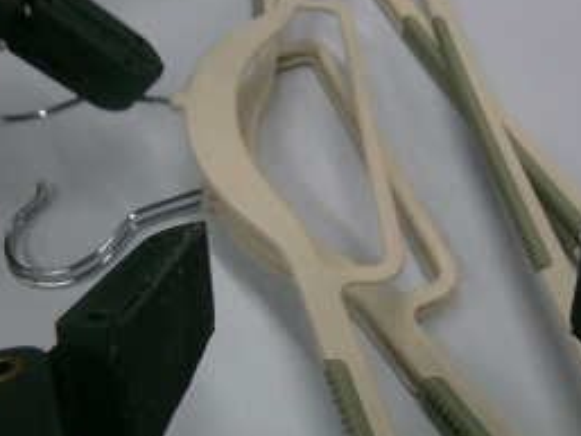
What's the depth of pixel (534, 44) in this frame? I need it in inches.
9.4 in
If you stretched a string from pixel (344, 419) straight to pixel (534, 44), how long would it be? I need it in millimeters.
208 mm
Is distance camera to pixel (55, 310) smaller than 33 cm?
Yes
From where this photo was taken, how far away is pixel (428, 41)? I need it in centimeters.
24.5 cm
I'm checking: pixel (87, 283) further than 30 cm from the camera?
No
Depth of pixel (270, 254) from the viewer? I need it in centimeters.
17.5 cm
